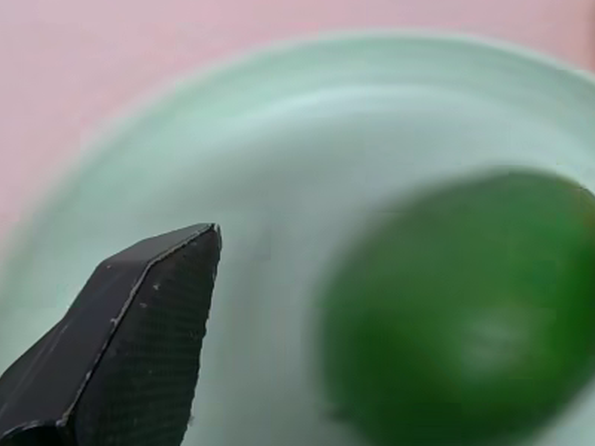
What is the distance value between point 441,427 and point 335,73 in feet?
0.393

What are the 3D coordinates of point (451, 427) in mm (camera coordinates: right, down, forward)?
(25, 34, 96)

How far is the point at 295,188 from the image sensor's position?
0.560 feet

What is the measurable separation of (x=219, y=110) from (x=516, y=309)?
4.55 inches

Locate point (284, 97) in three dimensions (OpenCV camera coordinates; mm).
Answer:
(-4, -39, 183)

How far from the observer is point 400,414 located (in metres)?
0.099

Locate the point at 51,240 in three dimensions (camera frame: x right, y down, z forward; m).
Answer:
(-0.061, 0.004, 0.155)

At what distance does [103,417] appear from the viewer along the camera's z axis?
6.6cm

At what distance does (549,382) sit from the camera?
0.305 feet

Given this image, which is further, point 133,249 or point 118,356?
point 133,249

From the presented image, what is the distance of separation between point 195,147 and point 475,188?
9.4 cm

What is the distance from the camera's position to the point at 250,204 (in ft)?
0.552

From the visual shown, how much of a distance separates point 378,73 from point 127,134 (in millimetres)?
78

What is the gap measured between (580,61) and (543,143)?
0.134ft

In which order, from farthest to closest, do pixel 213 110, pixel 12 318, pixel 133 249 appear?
pixel 213 110
pixel 12 318
pixel 133 249

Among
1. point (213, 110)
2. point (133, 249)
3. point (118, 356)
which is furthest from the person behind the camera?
point (213, 110)

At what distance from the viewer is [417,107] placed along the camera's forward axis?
0.594 feet

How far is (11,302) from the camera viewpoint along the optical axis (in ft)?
0.475

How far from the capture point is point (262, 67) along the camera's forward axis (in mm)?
181

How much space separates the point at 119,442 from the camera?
0.229ft

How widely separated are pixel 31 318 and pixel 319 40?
0.364 feet

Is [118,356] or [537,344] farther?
[537,344]
